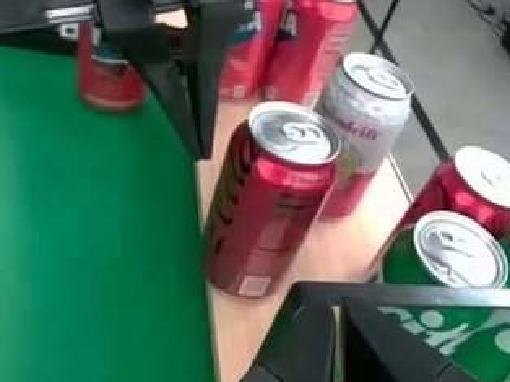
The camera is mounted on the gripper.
**Question:** If you extend the line from the red cola can at [478, 187] through the silver-topped can at [366, 98] beyond the silver-topped can at [366, 98], does it keep heading left or right horizontally?
**Answer:** Left.

**Question:** Along the camera's left-right direction, which way would the silver-topped can at [366, 98] have to move to get farther from the red cola can at [478, 187]: right or left?
**Answer:** Left.

**Question:** Moving your eyes upward from the bottom of the picture, which do you hit first: the red cola can at [478, 187] or the silver-topped can at [366, 98]?
**Answer:** The red cola can.

